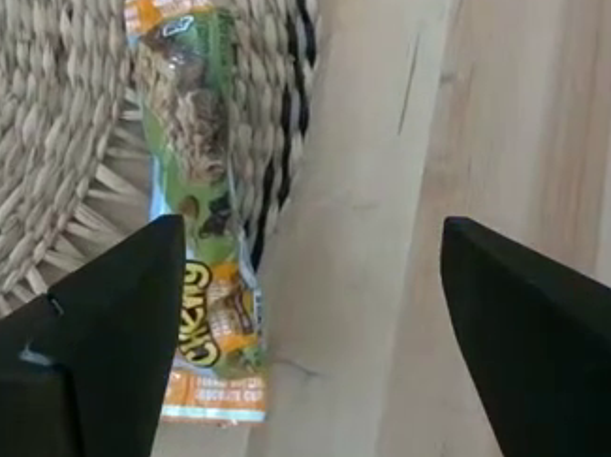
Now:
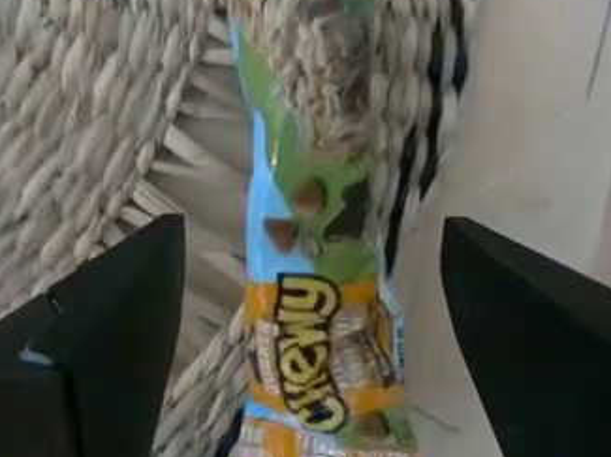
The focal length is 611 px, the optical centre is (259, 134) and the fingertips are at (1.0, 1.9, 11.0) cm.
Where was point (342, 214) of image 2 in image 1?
[209, 219]
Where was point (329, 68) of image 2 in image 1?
[197, 125]
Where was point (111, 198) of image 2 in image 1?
[60, 216]
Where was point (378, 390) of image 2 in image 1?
[240, 336]
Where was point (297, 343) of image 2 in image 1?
[185, 306]
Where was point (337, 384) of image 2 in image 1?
[213, 334]
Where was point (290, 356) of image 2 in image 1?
[181, 315]
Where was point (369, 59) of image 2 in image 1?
[229, 117]
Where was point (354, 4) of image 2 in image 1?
[213, 83]
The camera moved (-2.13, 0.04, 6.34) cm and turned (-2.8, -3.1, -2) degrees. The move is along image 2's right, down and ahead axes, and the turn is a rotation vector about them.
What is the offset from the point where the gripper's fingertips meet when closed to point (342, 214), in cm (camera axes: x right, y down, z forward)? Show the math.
Same point in image 1: (209, 219)
Lens distortion: small
With the camera's turn undone = (209, 219) rotated by (2.8, 3.1, 2) degrees = (240, 187)
Parallax in x = 240 − 342 = -102 px
Pixels from centre = 240 − 259 = -19 px
Depth = (focal length × move right − pixels from centre × move ahead) / parallax = (611 × (-2.13) − (-19) × 6.34) / (-102) = (-1301.43 − (-120.46)) / (-102) = -1180.97 / (-102) = 11.6 cm
Right of the camera = (x − centre x) × depth / focal length = (342 − 259) × 11.6 / 611 = 1.6 cm
Down from the camera = (y − centre y) × depth / focal length = (214 − 134) × 11.6 / 611 = 1.5 cm
From the fingertips = (right, down, depth) − fingertips = (1.6, 1.5, 11.6) − (1.0, 1.9, 11.0) = (0.6, -0.4, 0.6) cm
Between the fingers? maybe
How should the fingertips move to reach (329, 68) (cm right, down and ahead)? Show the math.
Same point in image 1: (197, 125)
Lens distortion: small
With the camera's turn undone = (197, 125) rotated by (2.8, 3.1, 2) degrees = (231, 94)
Parallax in x = 231 − 329 = -98 px
Pixels from centre = 231 − 259 = -28 px
Depth = (focal length × move right − pixels from centre × move ahead) / parallax = (611 × (-2.13) − (-28) × 6.34) / (-98) = (-1301.43 − (-177.52)) / (-98) = -1123.91 / (-98) = 11.5 cm
Right of the camera = (x − centre x) × depth / focal length = (329 − 259) × 11.5 / 611 = 1.3 cm
Down from the camera = (y − centre y) × depth / focal length = (68 − 134) × 11.5 / 611 = -1.2 cm
From the fingertips = (right, down, depth) − fingertips = (1.3, -1.2, 11.5) − (1.0, 1.9, 11.0) = (0.3, -3.1, 0.5) cm
Between the fingers? no
